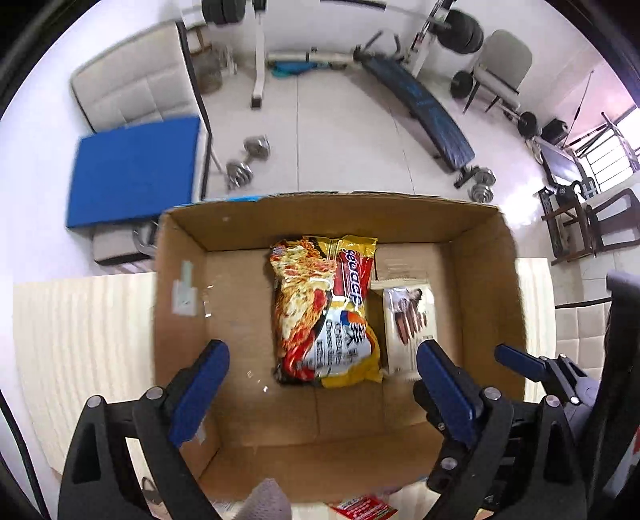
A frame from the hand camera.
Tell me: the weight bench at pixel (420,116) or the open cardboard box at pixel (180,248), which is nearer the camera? open cardboard box
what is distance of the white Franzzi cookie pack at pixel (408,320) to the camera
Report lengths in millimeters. 241
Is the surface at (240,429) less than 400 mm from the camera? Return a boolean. true
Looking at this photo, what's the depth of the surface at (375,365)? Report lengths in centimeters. 24.1
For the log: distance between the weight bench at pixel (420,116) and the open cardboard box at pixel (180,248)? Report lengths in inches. 52.3
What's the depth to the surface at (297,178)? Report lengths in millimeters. 1053
